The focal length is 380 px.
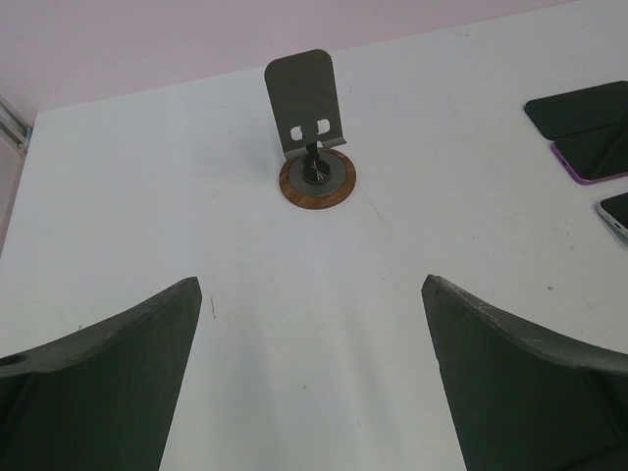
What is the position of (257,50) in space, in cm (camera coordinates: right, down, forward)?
(-9.0, -28.4, 57.6)

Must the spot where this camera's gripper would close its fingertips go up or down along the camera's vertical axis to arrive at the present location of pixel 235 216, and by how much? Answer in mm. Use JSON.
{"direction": "up", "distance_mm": 45}

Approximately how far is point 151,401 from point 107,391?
0.024 metres

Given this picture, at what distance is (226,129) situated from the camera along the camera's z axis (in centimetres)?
54.5

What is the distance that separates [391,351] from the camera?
14.22 inches

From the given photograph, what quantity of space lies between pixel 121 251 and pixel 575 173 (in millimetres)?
540

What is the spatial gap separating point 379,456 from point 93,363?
0.982 ft

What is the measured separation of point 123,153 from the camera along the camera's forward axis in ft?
1.754

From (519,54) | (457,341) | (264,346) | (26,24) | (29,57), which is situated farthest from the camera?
(519,54)

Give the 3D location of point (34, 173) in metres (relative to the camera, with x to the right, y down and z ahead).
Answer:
(-0.393, -0.091, 0.529)

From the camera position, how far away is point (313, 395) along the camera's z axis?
0.346 metres

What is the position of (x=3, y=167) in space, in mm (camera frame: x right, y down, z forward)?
(-445, -101, 538)

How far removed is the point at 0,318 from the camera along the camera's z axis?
0.414 metres

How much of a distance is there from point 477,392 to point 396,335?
27.1 centimetres

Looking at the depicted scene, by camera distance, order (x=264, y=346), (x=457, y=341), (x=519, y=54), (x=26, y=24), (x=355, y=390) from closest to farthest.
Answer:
(x=457, y=341)
(x=355, y=390)
(x=264, y=346)
(x=26, y=24)
(x=519, y=54)

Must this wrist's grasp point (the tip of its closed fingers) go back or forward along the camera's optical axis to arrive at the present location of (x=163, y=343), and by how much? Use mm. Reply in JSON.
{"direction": "back", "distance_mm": 36}

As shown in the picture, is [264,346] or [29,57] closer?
[264,346]

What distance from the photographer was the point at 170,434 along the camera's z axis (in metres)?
0.338

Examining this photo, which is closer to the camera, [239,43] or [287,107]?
[287,107]

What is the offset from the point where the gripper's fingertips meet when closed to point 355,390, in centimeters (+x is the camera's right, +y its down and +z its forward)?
(3.7, 11.9, 19.6)

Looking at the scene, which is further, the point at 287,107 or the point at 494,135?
the point at 494,135

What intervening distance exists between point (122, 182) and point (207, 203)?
0.131 meters

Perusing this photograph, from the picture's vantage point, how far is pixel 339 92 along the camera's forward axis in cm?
56.6

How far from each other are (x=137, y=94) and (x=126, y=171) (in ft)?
0.528

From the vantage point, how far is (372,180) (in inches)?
18.63

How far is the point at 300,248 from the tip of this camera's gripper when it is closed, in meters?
0.281

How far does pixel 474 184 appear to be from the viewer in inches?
17.94
